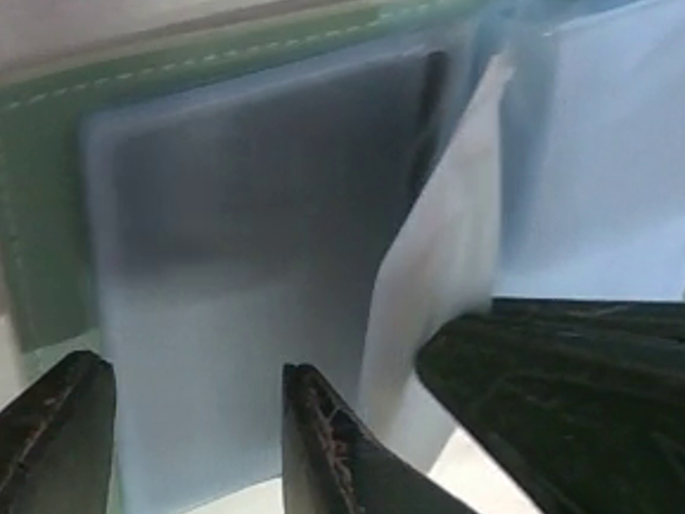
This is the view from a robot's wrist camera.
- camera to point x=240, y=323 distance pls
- ~7 inches
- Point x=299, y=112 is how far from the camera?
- ~6 inches
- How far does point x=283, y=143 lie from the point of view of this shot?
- ~6 inches
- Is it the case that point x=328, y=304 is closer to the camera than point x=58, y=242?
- no
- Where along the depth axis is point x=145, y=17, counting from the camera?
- ~5 inches
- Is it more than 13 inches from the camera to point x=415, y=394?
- no
